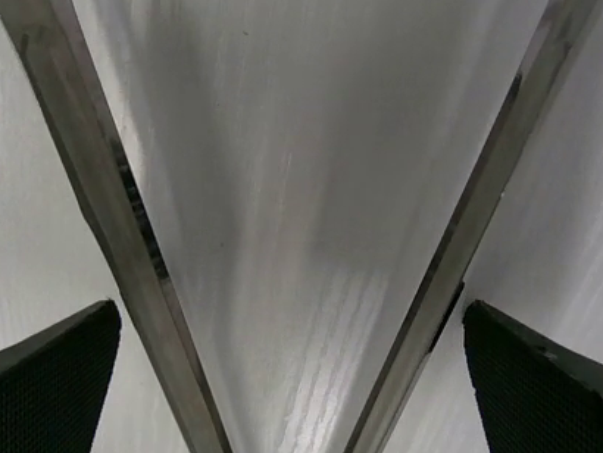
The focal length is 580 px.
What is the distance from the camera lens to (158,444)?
0.585 ft

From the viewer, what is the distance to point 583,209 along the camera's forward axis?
0.132 meters

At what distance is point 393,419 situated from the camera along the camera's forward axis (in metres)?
0.166

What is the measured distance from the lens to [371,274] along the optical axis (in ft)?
0.472

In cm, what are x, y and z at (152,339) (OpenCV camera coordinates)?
(-4.1, 3.1, 15.8)

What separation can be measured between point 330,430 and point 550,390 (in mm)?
85

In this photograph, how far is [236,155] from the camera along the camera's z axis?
0.432 feet

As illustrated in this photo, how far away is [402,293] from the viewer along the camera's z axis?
0.478 ft

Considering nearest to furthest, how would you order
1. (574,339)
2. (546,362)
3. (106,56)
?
(546,362), (106,56), (574,339)

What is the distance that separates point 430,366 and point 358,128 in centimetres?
7.0

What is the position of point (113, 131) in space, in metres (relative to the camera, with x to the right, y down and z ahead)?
(-0.042, -0.021, 0.131)

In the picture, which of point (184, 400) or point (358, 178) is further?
point (184, 400)

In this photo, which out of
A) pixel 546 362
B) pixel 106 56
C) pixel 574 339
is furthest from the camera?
pixel 574 339

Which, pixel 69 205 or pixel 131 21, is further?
pixel 69 205

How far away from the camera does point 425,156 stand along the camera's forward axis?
12.9 cm

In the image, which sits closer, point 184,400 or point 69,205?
point 69,205

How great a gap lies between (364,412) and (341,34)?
0.344 feet

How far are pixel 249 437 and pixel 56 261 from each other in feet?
0.252

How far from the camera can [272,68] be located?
12.2 cm

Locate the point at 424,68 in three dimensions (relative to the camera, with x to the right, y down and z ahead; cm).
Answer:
(2.6, -3.3, 12.0)

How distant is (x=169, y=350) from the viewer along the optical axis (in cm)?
16.0

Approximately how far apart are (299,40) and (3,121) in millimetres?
70

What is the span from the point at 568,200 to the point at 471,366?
0.047 m
